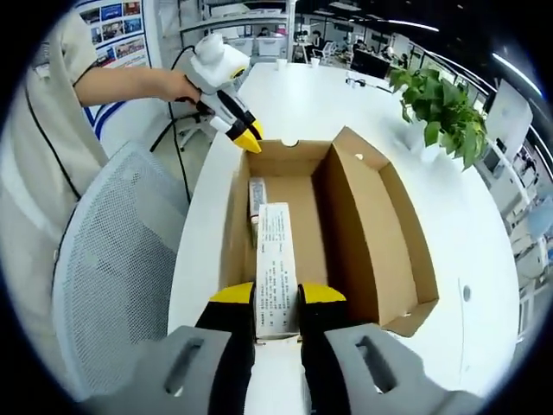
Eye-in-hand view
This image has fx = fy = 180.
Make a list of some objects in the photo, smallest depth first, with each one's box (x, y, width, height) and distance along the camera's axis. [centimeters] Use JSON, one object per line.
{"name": "brown cardboard box", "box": [220, 127, 218, 209], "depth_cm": 21.2}
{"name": "small white box", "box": [249, 177, 18, 70], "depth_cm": 29.9}
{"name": "white paper cup", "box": [276, 59, 11, 12], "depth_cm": 89.9}

